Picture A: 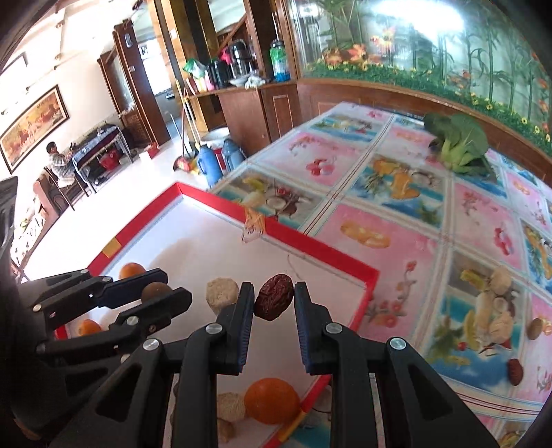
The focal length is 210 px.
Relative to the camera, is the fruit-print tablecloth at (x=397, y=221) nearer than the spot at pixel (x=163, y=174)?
Yes

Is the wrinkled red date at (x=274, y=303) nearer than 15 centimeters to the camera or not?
Yes

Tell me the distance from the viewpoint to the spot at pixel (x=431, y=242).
~17.4 centimeters

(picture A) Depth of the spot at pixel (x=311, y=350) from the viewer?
~6.9 centimeters

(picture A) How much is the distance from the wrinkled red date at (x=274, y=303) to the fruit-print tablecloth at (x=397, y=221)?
~16.9 centimeters

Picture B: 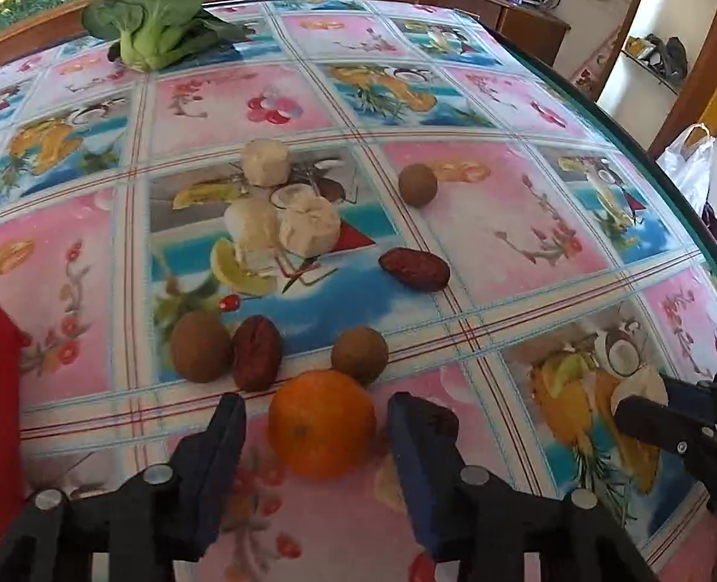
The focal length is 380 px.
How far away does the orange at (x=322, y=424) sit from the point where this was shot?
~10.4 centimeters

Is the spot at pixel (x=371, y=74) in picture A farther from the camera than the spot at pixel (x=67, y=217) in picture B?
Yes

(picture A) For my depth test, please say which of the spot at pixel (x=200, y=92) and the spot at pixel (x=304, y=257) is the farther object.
The spot at pixel (x=200, y=92)

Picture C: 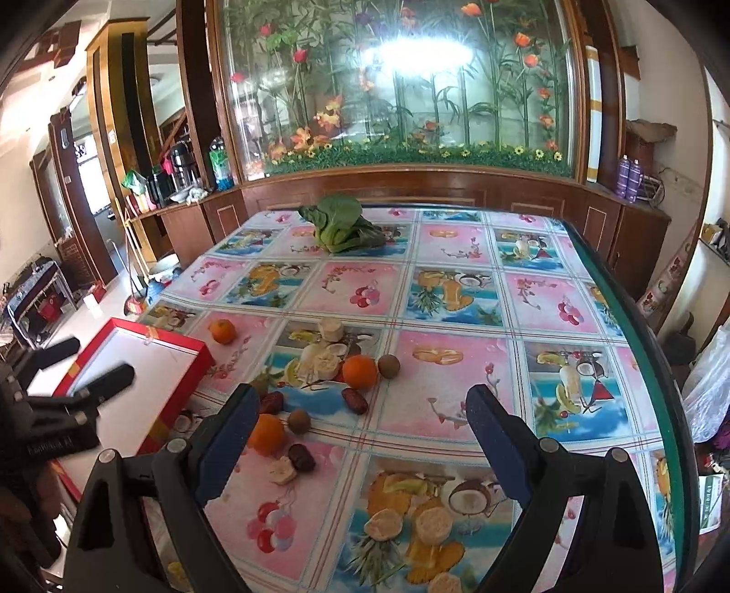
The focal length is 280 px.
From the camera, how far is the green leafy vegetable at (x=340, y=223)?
~44.8 centimeters

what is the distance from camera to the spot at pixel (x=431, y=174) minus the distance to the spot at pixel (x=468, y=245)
~64.4 centimeters

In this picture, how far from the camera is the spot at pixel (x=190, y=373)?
~26.4 centimeters

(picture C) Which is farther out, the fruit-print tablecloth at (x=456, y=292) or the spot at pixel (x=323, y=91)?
The spot at pixel (x=323, y=91)

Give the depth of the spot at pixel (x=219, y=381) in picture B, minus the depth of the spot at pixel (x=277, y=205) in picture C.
-122.7 centimeters

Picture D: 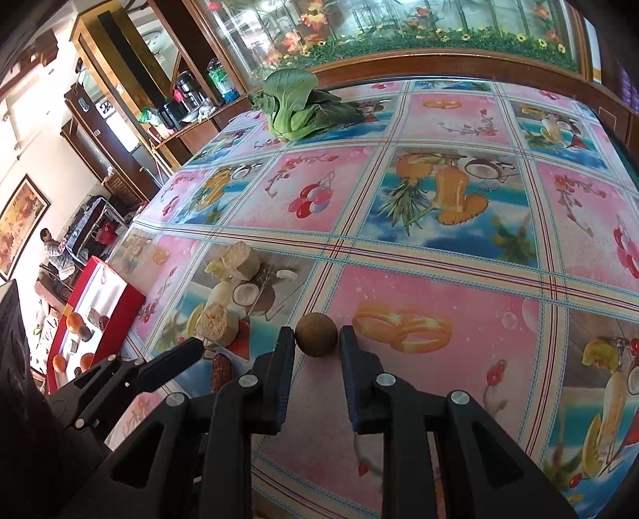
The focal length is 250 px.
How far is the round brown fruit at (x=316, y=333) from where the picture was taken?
~11.8 centimeters

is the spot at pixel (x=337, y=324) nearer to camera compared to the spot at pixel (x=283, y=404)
No

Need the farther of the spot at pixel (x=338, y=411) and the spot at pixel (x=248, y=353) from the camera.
The spot at pixel (x=248, y=353)

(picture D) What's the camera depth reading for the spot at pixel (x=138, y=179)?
~269.3 centimeters

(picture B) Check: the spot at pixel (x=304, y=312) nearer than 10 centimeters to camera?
No

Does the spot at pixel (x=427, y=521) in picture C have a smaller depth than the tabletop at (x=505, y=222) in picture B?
Yes

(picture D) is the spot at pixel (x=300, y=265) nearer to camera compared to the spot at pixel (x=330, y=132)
Yes

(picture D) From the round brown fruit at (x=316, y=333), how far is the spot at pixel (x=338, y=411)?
~4.1 centimeters

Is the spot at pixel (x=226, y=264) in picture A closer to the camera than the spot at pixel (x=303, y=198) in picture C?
Yes

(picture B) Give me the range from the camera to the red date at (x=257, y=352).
~13.0 centimeters

